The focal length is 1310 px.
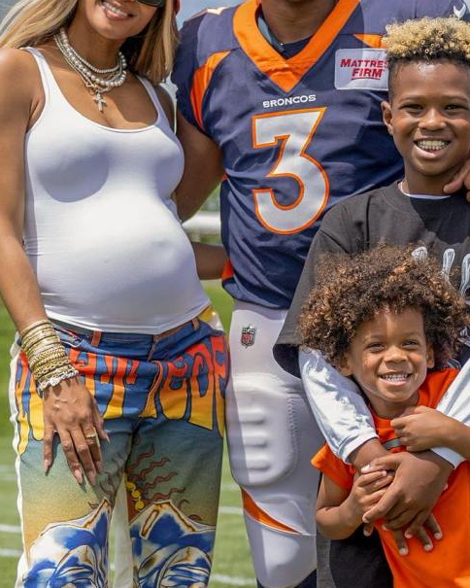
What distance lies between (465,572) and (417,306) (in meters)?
0.54

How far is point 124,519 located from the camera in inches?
124

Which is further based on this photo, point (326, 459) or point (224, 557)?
point (224, 557)

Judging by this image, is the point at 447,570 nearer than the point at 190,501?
Yes

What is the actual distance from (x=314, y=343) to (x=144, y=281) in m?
0.46

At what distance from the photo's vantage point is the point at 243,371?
10.7 feet

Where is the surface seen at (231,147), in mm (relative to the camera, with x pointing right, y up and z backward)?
(-7, 364, -3298)

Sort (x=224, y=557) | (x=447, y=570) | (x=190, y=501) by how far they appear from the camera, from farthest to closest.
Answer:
(x=224, y=557), (x=190, y=501), (x=447, y=570)

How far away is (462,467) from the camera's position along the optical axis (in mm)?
2631

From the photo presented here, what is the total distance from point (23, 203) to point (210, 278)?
0.74 meters

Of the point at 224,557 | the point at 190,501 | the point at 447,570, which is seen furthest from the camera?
the point at 224,557

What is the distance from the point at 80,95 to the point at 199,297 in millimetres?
536

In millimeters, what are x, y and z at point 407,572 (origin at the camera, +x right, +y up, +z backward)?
(351, -568, -2626)

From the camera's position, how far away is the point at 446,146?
276 cm

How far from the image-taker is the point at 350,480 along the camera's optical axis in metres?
2.69

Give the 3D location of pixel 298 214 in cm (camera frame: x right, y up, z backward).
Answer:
(16, 19, -320)

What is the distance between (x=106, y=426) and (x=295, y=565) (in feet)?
2.13

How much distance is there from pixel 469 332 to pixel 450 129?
43 centimetres

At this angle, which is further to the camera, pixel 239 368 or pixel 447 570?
pixel 239 368

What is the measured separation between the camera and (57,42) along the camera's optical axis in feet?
10.1

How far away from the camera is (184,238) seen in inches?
120

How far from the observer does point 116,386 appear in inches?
115

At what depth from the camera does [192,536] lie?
307cm
